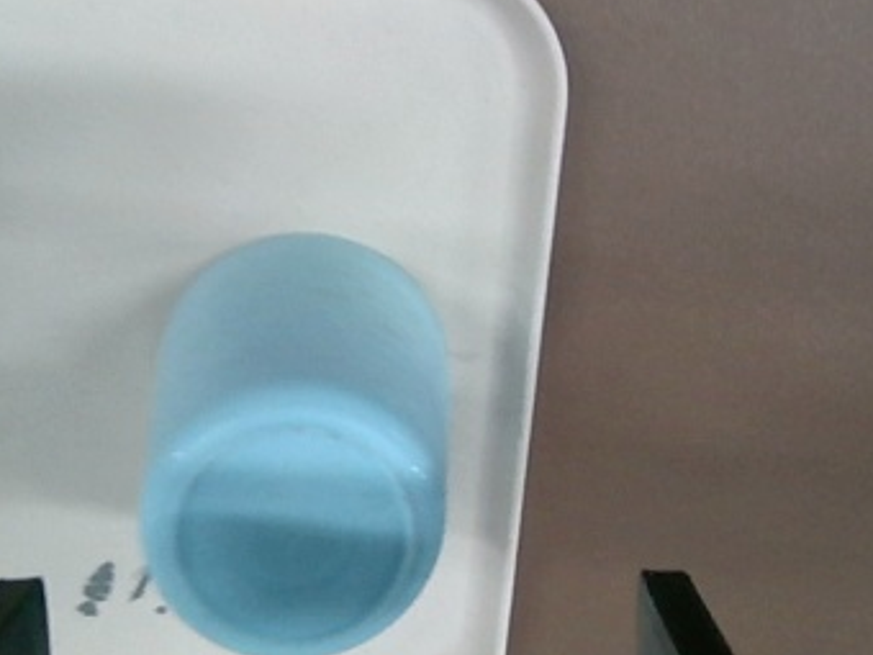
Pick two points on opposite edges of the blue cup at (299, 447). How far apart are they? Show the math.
True size ≈ 5.5 cm
Edges: (153, 430), (446, 465)
Apparent size = √((446 - 153)² + (465 - 430)²) = 295 px
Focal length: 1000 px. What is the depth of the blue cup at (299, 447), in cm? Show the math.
Distance = focal length · true size / apparent size = 1000 · 5.5 / 295 = 18.6 cm
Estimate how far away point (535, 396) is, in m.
0.269
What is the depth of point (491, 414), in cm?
26.4
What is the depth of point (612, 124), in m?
0.255
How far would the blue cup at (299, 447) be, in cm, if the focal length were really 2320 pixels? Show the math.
Distance = focal length · true size / apparent size = 2320 · 5.5 / 295 = 43.3 cm
